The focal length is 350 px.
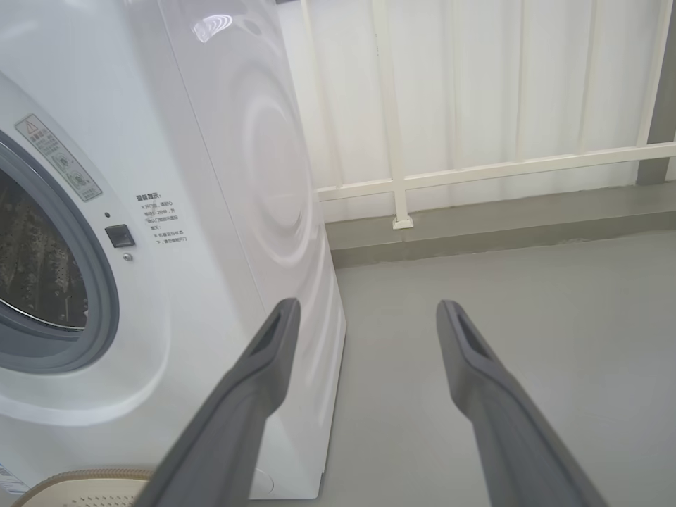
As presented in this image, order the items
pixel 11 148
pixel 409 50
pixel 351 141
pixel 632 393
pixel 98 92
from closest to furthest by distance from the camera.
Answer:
pixel 98 92, pixel 11 148, pixel 632 393, pixel 409 50, pixel 351 141

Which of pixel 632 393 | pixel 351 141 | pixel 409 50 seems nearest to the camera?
pixel 632 393

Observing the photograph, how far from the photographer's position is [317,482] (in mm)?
511

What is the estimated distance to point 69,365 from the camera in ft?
1.455

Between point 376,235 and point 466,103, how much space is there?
1.688 ft

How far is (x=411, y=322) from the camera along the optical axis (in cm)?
87.9

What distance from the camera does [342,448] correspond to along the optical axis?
1.955ft

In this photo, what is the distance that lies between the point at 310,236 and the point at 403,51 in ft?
2.515

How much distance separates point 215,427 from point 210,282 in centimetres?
29.0

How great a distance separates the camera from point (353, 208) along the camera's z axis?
1.363m

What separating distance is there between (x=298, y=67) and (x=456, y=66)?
0.484 meters

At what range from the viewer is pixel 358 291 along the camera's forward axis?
107.0 cm

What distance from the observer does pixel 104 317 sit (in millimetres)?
398

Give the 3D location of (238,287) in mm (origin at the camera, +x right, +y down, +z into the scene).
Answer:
(-102, 36, 359)

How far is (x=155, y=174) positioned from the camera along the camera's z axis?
29.7 cm

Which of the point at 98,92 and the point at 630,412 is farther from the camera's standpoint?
the point at 630,412

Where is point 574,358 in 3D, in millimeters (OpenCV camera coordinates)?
(486, 215, 663)

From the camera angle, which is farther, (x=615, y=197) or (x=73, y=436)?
(x=615, y=197)

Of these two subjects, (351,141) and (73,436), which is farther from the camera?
(351,141)

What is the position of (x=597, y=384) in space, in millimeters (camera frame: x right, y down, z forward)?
(487, 244, 598)

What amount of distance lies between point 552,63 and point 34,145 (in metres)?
1.241

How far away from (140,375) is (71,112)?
1.006ft

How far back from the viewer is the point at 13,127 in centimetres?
31.4
